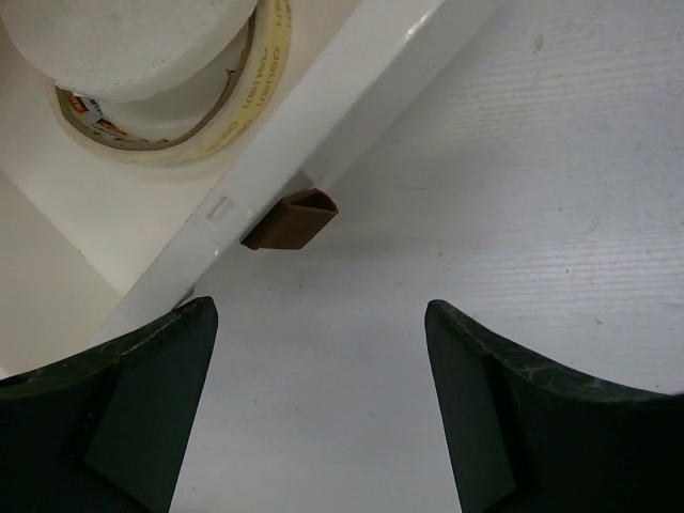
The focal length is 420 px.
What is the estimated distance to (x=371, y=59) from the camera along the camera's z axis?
0.384 ft

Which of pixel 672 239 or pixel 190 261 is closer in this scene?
pixel 190 261

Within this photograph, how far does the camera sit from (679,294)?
0.715ft

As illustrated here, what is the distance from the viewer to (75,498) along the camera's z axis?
2.94 inches

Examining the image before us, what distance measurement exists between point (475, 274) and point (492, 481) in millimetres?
170

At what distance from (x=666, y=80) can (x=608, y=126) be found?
0.029 m

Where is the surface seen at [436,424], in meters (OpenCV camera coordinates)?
(0.068, 0.109, 0.278)

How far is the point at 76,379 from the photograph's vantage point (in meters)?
0.076

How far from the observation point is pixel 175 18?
151 millimetres

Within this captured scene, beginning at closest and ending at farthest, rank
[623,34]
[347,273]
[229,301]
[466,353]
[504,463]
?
[504,463] → [466,353] → [623,34] → [347,273] → [229,301]

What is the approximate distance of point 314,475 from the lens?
319 millimetres

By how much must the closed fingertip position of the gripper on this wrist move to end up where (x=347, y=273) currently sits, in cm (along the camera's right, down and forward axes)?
(1.4, -0.9, 11.8)

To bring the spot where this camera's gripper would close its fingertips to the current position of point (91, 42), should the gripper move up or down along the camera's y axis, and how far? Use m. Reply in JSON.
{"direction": "up", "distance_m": 0.093}

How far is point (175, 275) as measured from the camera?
0.146 m

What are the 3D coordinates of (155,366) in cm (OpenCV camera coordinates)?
(-4.3, 2.6, 10.1)

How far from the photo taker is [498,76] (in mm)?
215

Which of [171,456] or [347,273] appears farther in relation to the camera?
[347,273]

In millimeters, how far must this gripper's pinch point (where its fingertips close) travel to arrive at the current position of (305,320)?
139

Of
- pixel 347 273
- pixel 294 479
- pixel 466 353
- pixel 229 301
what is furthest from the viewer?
pixel 294 479

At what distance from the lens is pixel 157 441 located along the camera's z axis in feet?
0.339

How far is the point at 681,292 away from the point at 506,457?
20.3 centimetres

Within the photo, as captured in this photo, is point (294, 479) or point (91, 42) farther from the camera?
point (294, 479)

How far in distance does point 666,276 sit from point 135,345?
25.1 centimetres

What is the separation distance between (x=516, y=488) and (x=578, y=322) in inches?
7.52

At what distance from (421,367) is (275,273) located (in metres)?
0.114

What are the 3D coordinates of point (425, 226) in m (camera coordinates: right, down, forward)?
(0.054, -0.020, 0.246)

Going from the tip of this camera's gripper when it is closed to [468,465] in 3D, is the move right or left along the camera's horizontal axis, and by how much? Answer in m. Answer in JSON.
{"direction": "right", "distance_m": 0.039}
